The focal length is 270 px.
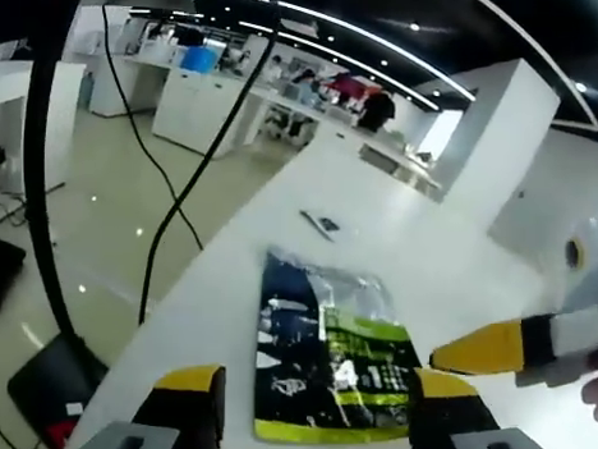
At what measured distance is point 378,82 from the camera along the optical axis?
515.7 centimetres

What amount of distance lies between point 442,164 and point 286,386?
315.2 cm

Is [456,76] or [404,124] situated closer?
[456,76]

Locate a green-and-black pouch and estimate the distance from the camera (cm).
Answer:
(330, 352), 15.1 cm

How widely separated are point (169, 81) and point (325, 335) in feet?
9.056

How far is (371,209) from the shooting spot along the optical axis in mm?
456

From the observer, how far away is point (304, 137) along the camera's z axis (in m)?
4.085

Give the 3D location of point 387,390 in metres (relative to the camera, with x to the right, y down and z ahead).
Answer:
(0.054, 0.101, 0.137)

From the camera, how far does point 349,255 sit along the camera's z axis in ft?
0.908

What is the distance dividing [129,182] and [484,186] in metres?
3.092

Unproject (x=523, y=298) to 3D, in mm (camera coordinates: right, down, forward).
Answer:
(535, 165, 464)

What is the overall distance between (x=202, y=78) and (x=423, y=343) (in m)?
2.596

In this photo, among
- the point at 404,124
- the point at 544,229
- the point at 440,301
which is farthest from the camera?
the point at 404,124

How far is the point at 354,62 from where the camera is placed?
489.5cm

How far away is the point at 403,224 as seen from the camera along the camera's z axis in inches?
18.27

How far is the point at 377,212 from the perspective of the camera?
0.456 metres

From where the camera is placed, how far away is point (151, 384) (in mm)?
94

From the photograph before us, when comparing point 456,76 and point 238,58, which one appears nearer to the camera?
point 456,76
